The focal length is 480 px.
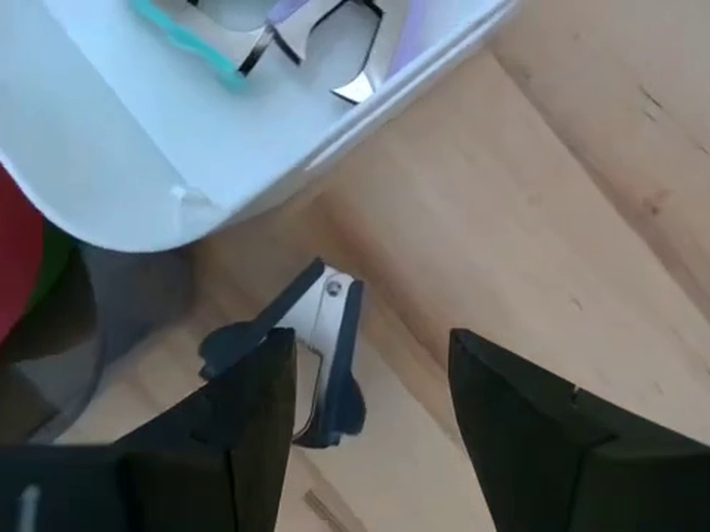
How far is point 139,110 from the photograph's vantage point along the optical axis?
0.16 metres

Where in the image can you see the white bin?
[153, 164]

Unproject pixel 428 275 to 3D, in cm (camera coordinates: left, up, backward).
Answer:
(-2.5, -0.3, -16.5)

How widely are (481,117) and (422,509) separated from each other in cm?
13.7

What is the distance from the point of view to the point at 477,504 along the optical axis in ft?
0.55

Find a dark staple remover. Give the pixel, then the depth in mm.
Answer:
(320, 350), 148 mm

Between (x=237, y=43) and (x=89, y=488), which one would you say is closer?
(x=89, y=488)

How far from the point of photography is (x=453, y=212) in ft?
0.54

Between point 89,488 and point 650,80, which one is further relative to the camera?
point 650,80

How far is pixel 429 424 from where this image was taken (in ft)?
0.55

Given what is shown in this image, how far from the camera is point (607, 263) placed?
16.6 cm

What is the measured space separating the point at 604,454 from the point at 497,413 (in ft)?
0.08

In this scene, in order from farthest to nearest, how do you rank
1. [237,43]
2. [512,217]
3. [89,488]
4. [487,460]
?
[512,217] > [237,43] > [487,460] > [89,488]

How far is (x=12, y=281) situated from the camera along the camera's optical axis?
4.72 inches

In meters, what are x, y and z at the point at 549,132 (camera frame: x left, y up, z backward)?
(-0.065, 0.045, -0.164)

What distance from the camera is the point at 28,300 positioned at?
13.9cm

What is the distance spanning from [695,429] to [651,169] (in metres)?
0.09

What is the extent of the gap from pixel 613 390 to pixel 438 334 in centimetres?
6.3

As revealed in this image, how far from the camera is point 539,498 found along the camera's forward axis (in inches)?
2.75
